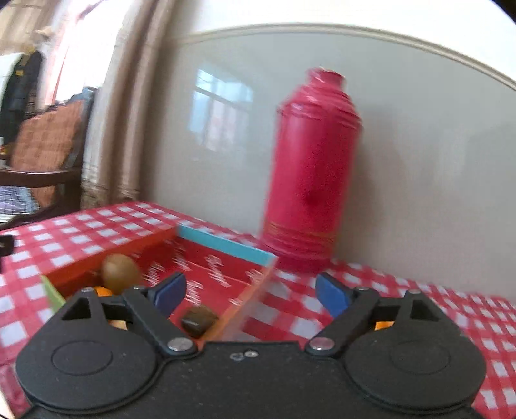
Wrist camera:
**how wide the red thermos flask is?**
About 13.3 cm.

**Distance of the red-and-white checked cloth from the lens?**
About 29.3 cm.

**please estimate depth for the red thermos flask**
About 33.1 cm.

